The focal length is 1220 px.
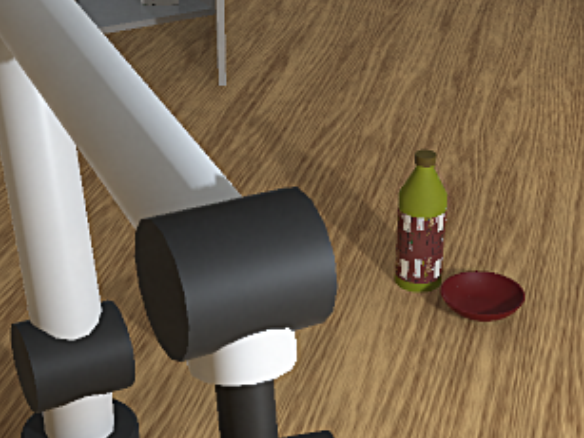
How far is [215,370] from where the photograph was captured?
852 mm

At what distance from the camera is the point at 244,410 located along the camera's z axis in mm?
876

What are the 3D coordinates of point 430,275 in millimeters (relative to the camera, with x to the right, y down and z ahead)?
(200, 81, 1750)

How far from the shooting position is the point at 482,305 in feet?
5.649

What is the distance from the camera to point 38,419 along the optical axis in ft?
4.733

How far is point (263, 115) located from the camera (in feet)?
7.609

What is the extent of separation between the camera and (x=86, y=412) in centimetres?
137.7

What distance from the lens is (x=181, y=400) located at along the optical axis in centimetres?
153.2

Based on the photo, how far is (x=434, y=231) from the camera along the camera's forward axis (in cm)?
171.6

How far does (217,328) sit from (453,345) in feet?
2.854

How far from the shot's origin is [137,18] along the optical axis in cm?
275.0

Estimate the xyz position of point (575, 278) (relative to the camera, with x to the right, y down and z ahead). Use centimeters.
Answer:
(42.2, 8.9, 179.5)

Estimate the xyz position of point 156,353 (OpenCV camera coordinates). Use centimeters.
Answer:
(-17.9, 17.8, 162.4)
